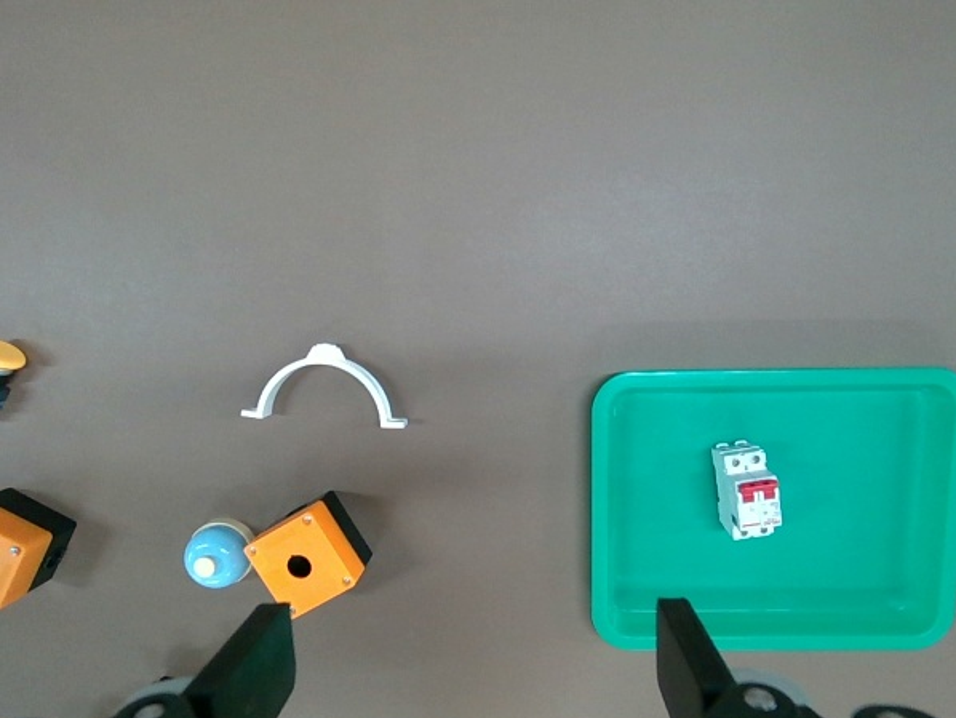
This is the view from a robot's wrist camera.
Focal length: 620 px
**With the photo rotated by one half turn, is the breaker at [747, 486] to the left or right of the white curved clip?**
Left

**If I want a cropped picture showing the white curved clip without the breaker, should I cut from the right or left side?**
Right

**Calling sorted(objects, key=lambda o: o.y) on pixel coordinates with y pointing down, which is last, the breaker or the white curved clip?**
The breaker

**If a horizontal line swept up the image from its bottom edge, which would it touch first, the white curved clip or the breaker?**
The breaker

